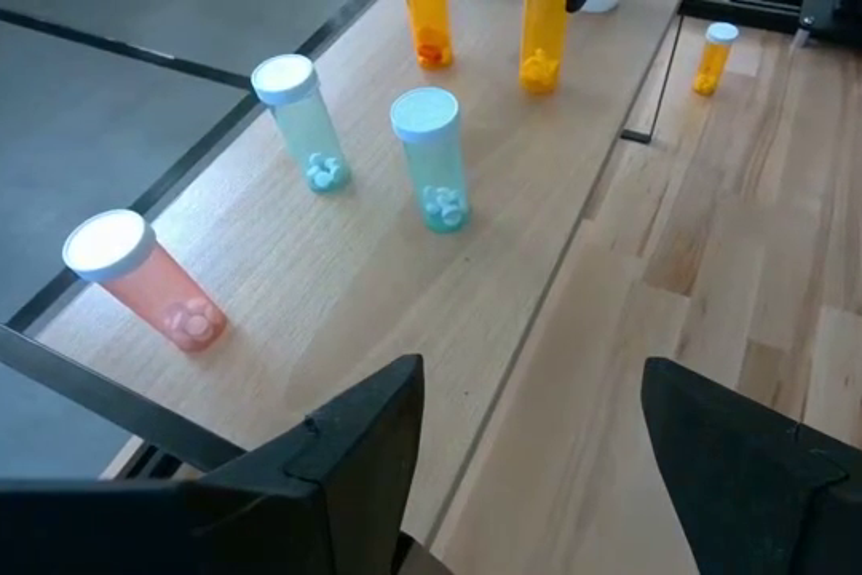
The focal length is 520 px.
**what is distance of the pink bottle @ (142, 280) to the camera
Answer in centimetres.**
17.5 centimetres

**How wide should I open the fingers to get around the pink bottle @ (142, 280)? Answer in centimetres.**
2.4 centimetres

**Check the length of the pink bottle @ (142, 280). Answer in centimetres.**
6.4 centimetres

